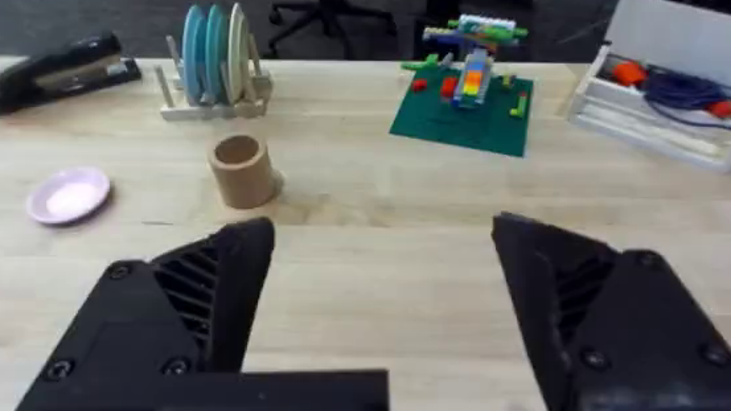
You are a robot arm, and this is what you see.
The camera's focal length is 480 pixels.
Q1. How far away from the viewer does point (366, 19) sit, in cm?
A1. 254.7

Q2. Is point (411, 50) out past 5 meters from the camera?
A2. No.

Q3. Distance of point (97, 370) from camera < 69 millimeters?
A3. No.

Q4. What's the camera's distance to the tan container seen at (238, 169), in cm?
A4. 46.6

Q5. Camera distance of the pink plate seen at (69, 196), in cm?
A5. 52.1

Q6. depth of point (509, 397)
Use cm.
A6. 37.3

